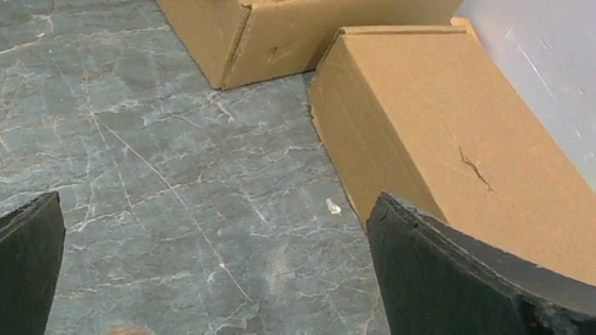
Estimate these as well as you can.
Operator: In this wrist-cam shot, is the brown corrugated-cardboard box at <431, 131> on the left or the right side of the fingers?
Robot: right
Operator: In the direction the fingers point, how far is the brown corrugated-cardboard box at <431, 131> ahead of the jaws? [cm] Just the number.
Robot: 8.3
